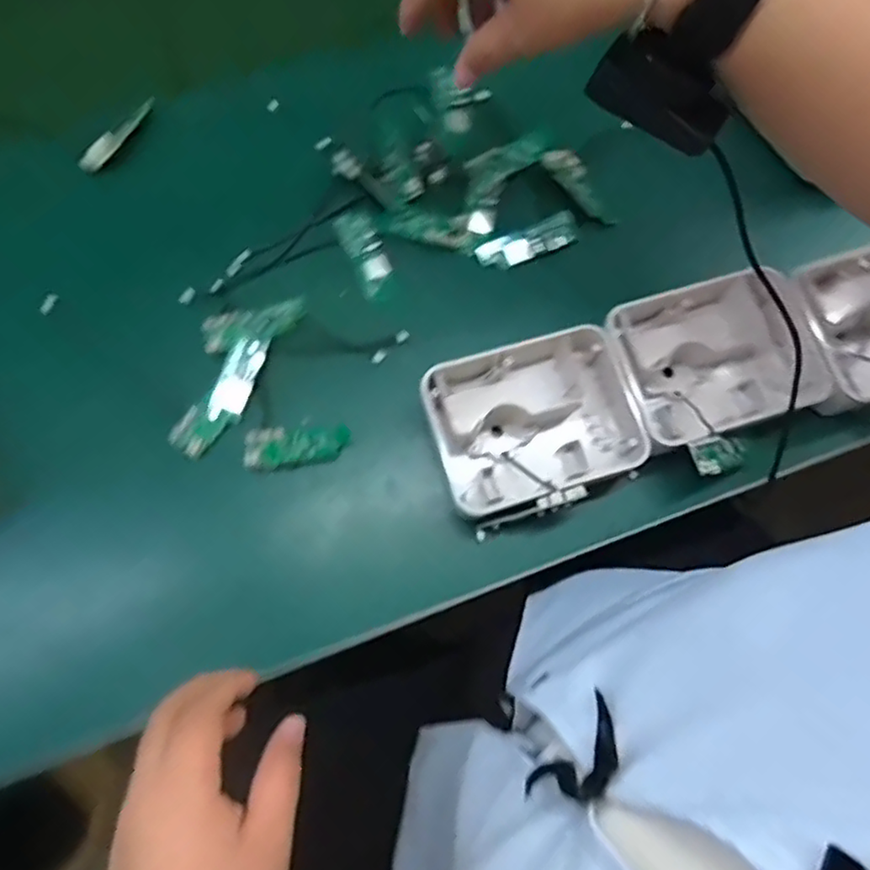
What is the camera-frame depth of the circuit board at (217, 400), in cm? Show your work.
Edges: (269, 338), (183, 456)
Actual size across the line of sight ~ 9.9 cm
Size in pixels = sqrt((269 - 183)**2 + (456 - 338)**2) = 146 px
Focal length ~ 650 px
Depth = focal length * actual size / size in pixels = 650 * 9.9 / 146 = 44.1 cm
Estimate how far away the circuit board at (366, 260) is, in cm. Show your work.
Edges: (344, 213), (382, 294)
Actual size across the line of sight ~ 6.5 cm
Size in pixels = sqrt((382 - 344)**2 + (294 - 213)**2) = 89 px
Depth = focal length * actual size / size in pixels = 650 * 6.5 / 89 = 47.5 cm
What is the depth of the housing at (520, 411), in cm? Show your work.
Edges: (439, 456), (631, 398)
Actual size across the line of sight ~ 13.3 cm
Size in pixels = sqrt((631 - 439)**2 + (456 - 398)**2) = 201 px
Depth = focal length * actual size / size in pixels = 650 * 13.3 / 201 = 43.0 cm
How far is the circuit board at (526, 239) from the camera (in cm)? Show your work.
Edges: (479, 263), (575, 224)
Actual size across the line of sight ~ 7.7 cm
Size in pixels = sqrt((575 - 479)**2 + (263 - 224)**2) = 104 px
Depth = focal length * actual size / size in pixels = 650 * 7.7 / 104 = 48.1 cm
